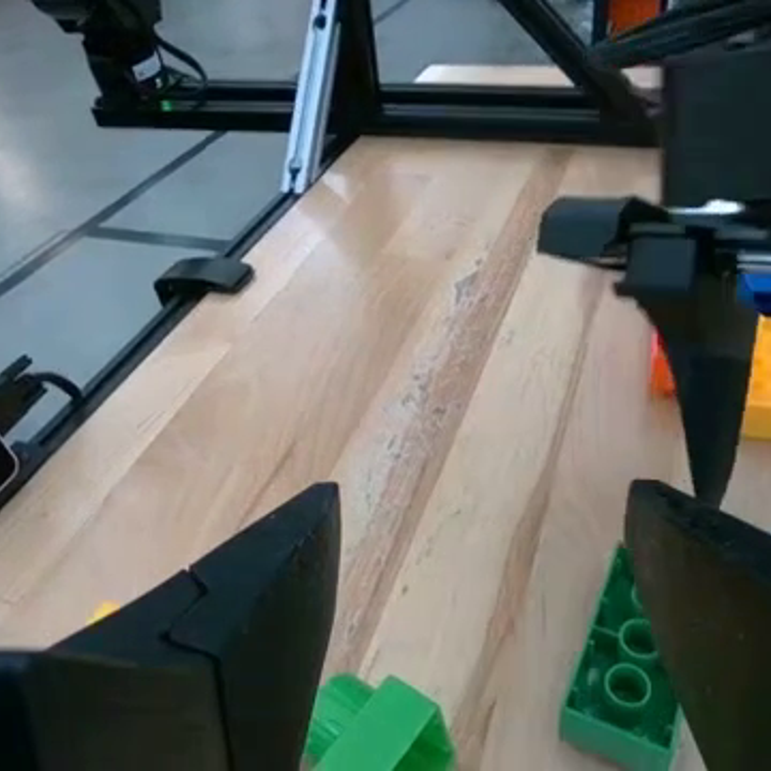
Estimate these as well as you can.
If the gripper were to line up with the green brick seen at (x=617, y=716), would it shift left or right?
right
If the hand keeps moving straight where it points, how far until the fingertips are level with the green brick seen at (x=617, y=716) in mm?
roughly 57 millimetres
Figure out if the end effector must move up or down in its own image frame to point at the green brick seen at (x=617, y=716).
down
